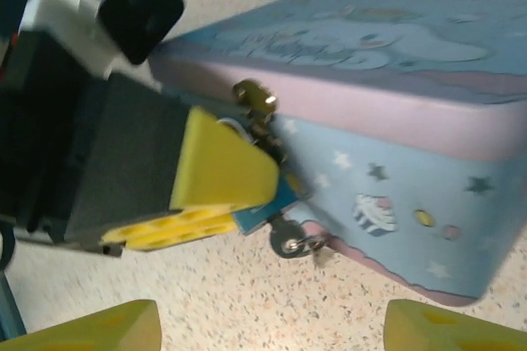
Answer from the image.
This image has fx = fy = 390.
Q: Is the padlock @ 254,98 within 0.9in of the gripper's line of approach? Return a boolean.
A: False
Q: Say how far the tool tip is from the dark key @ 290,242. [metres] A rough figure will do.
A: The fingertips are 0.05m from the dark key @ 290,242.
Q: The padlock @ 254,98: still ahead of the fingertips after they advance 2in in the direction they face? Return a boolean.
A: True
